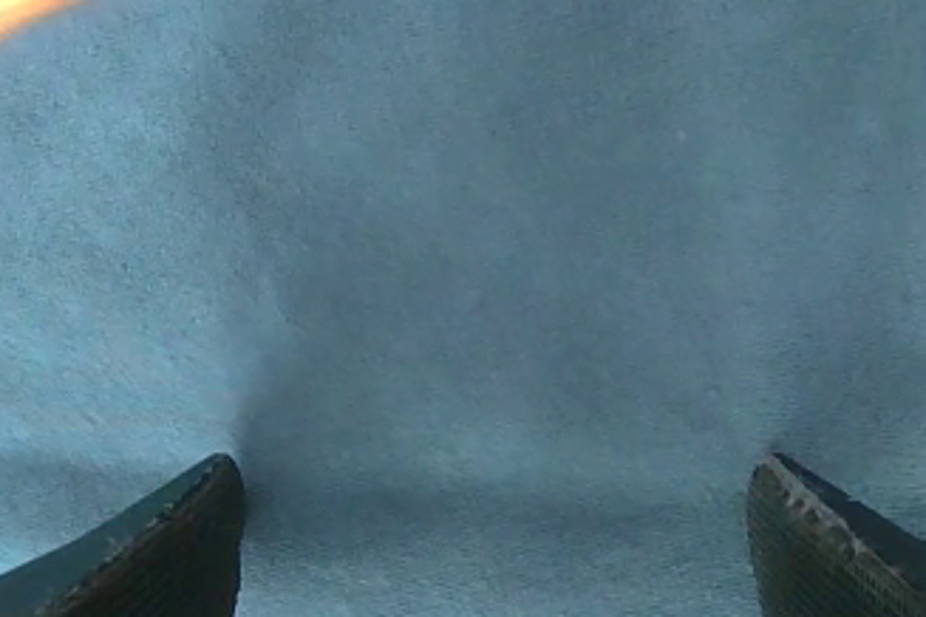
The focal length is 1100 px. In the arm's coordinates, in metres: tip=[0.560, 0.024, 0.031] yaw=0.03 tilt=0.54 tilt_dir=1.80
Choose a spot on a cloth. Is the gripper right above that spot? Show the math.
Cloth: pixel (703, 106)
Going straight down, the gripper lands at: (501, 469)
Offset right in the image ~ 0.026 m
Offset up in the image ~ 0.051 m
Image right, in the arm's axes = (cos(yaw), sin(yaw)) = (cos(0.03), sin(0.03)) = (1.000, 0.030)
Image up, in the arm's axes = (-sin(yaw), cos(yaw)) = (-0.030, 1.000)
Move = offset right * image right + offset up * image up = 0.026 * (1.000, 0.030) + 0.051 * (-0.030, 1.000) = (0.024, 0.052) m
New position = tip + move = (0.560, 0.024) + (0.024, 0.052) = (0.584, 0.076) m
Distance to move = sqrt(0.024**2 + 0.052**2) = 0.057 m
Lined up (within 0.02 m)? 0.057 >= 0.02, so no
